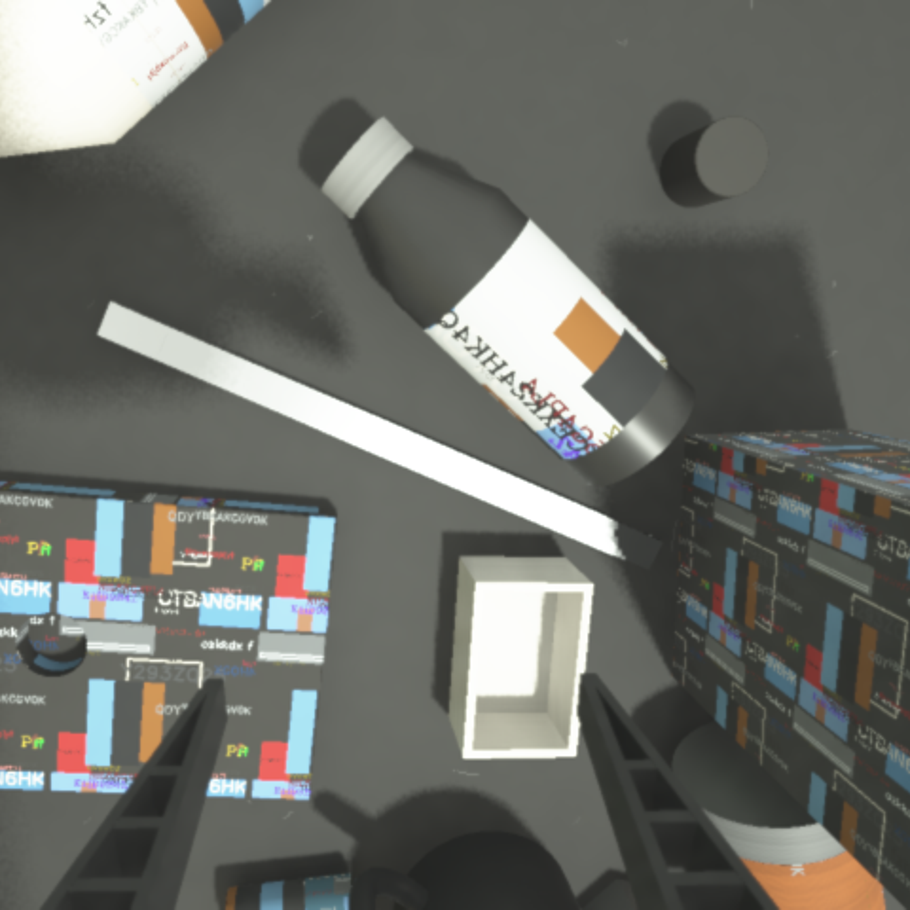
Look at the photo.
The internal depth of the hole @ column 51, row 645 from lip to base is 1.2 cm.
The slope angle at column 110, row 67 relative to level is 52°.
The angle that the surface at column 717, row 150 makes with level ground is 0°.
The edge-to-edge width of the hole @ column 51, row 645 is 2.5 cm.
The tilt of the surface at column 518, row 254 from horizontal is 23°.
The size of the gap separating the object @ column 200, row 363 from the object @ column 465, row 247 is 1.5 cm.
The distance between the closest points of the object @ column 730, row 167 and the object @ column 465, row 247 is 5.0 cm.
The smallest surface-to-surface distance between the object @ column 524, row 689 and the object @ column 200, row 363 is 0.9 cm.
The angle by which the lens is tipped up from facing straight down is 15°.
